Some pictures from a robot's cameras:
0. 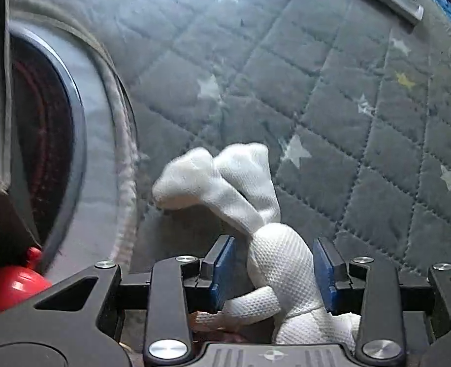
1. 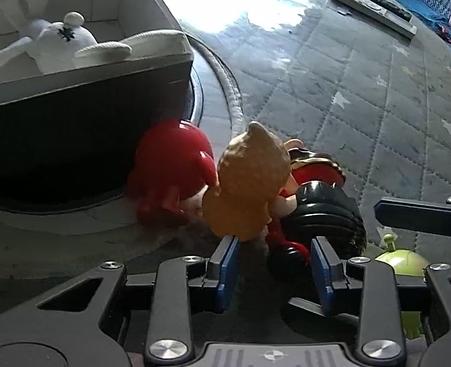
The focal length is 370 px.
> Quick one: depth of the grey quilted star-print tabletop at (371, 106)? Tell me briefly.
Around 34.7 cm.
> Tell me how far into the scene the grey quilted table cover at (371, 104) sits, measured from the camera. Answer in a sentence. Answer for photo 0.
I'd say 28.4 cm.
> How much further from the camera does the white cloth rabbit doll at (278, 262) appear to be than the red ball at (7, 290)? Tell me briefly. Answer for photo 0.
By about 4.1 cm.
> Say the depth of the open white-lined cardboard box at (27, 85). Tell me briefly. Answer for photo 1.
17.0 cm from the camera.
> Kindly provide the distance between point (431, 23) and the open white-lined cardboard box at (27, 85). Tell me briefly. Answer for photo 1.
About 185.6 cm.
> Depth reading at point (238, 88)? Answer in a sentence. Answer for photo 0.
I'd say 25.3 cm.
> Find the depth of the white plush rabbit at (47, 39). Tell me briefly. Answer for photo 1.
Roughly 23.8 cm.
